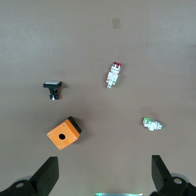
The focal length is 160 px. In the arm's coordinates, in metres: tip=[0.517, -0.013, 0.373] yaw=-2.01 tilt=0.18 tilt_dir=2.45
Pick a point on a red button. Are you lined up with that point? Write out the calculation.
Red button: pixel (114, 74)
Spot straight below the gripper: (117, 88)
Offset right in the picture ≈ -0.009 m
Offset up in the picture ≈ 0.050 m
Picture right, in the arm's axes = (cos(yaw), sin(yaw)) = (cos(-2.01), sin(-2.01)) = (-0.425, -0.905)
Picture up, in the arm's axes = (-sin(yaw), cos(yaw)) = (0.905, -0.425)
Move = offset right * picture right + offset up * picture up = -0.009 * (-0.425, -0.905) + 0.050 * (0.905, -0.425) = (0.049, -0.013) m
Target = tip + move = (0.517, -0.013) + (0.049, -0.013) = (0.566, -0.026) m
Distance to move = sqrt(0.049^2 + (-0.013)^2) = 0.051 m
Lined up (within 0.02 m)? 0.051 >= 0.02, so no
